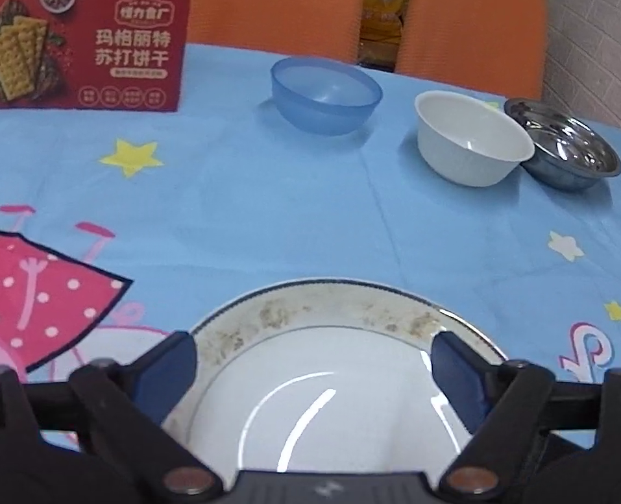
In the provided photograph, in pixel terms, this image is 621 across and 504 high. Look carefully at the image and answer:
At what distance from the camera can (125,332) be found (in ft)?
0.777

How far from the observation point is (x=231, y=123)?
40.2cm

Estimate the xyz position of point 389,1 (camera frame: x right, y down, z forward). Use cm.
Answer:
(21.2, -69.1, 120.1)

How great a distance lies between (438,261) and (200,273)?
0.160 meters

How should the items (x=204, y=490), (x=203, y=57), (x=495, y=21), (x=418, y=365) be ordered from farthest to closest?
(x=495, y=21) > (x=203, y=57) > (x=418, y=365) > (x=204, y=490)

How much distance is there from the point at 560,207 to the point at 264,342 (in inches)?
13.42

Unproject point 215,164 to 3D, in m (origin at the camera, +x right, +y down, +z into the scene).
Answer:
(-0.071, -0.065, 0.355)

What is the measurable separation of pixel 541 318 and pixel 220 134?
0.934ft

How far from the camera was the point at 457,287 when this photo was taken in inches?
12.34

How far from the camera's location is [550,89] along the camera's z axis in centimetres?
115.3

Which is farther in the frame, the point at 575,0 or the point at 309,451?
the point at 575,0

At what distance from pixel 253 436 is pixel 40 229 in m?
0.189

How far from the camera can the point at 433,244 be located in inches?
13.43

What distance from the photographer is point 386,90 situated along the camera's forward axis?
0.518m

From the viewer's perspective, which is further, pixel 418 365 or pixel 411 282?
pixel 411 282

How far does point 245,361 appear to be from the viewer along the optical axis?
20.9cm

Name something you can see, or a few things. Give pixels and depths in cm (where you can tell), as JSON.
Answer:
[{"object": "steel bowl", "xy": [568, 151]}, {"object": "white bowl", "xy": [471, 144]}, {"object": "blue plastic bowl", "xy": [325, 102]}, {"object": "red cracker box", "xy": [65, 37], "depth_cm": 32.5}]

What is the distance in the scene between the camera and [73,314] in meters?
0.236
